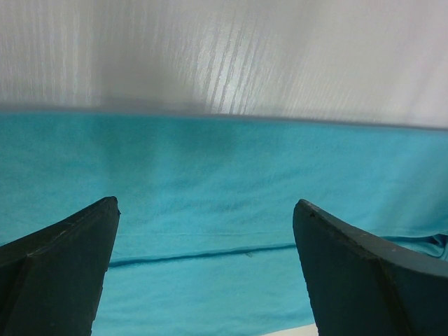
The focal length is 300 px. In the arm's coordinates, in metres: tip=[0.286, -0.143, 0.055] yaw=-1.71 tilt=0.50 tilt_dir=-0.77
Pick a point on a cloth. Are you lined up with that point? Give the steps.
Cloth: pixel (208, 178)
Going straight down, the gripper lands at: (182, 172)
Error right in the image ~ 0.017 m
Error up in the image ~ -0.007 m
Image right, in the arm's axes = (cos(yaw), sin(yaw)) = (cos(-1.71), sin(-1.71)) = (-0.139, -0.990)
Image up, in the arm's axes = (-sin(yaw), cos(yaw)) = (0.990, -0.139)
Move = error right * image right + error up * image up = 0.017 * (-0.139, -0.990) + (-0.007) * (0.990, -0.139) = (-0.009, -0.016) m
Goal = tip + move = (0.286, -0.143) + (-0.009, -0.016) = (0.277, -0.159) m
Length of the move = sqrt((-0.009)**2 + (-0.016)**2) = 0.018 m
Lined up (within 0.02 m)? 0.018 < 0.02, so yes
